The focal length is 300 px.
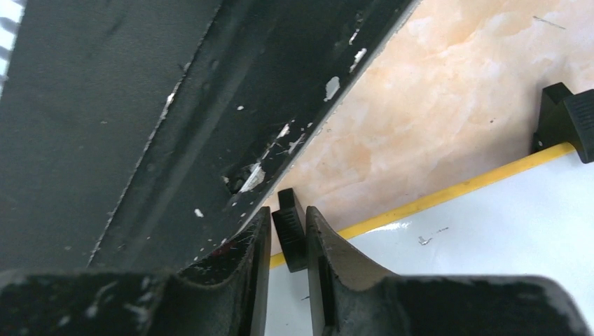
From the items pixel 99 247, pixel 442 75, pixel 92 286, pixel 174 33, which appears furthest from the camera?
pixel 99 247

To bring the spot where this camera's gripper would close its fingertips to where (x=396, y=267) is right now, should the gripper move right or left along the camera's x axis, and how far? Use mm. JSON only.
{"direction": "right", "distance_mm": 58}

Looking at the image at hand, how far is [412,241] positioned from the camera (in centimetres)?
16.5

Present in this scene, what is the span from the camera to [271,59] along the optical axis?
0.126m

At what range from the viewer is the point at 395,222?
6.33 inches

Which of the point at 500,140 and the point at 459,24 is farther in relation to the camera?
the point at 500,140

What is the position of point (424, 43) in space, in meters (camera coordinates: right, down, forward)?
(0.057, -0.057, 0.135)

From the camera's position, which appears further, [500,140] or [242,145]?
[500,140]

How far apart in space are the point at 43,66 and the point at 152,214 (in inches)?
3.16

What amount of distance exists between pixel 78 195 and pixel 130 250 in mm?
44

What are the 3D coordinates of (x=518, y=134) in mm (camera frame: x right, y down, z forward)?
(125, -20, 169)

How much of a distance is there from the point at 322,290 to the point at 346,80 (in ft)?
0.307

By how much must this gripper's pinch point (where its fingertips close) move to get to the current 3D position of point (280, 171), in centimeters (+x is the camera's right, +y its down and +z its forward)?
(-0.5, -2.0, 1.0)

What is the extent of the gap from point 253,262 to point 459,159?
0.470ft

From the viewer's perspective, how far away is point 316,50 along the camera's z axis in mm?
127

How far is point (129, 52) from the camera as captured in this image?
0.375ft

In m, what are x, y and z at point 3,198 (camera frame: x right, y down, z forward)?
(-0.137, 0.013, 0.139)

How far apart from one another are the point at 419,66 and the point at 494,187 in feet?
0.259

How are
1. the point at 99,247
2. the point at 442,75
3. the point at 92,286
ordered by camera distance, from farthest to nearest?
the point at 99,247, the point at 442,75, the point at 92,286

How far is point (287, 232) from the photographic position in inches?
5.92

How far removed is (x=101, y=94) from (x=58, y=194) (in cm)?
5.8

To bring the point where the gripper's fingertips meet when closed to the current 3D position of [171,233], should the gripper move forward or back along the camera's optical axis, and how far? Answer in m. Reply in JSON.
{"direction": "forward", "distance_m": 0.020}

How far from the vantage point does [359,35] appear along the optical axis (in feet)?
0.417

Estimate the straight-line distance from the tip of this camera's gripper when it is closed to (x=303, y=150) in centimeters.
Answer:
3.2

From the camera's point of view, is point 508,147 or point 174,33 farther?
point 508,147

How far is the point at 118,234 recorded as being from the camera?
0.163 m

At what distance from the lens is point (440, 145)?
0.543 feet
